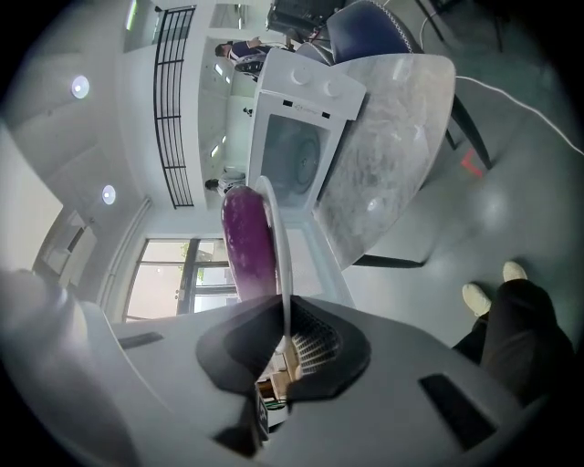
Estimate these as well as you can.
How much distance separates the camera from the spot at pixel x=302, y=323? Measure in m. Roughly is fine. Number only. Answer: 0.1
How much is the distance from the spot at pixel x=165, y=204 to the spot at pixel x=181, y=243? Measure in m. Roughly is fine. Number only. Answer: 1.7
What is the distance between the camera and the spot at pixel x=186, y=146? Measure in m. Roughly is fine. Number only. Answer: 2.9
